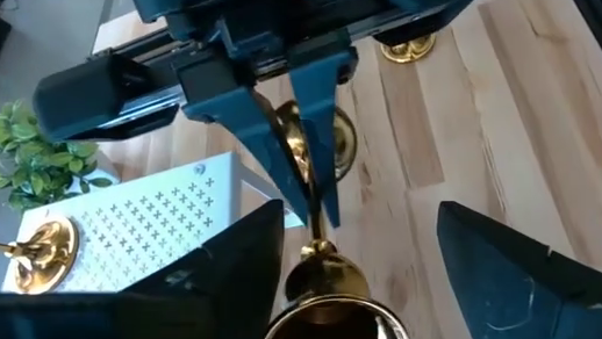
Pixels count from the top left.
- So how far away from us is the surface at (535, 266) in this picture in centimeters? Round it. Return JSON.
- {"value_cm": 6}
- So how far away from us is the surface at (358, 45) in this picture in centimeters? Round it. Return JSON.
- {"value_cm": 49}
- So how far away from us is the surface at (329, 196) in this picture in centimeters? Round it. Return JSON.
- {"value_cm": 17}
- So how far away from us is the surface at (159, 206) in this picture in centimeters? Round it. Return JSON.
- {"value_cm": 31}
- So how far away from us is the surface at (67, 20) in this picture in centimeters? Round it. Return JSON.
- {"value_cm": 282}
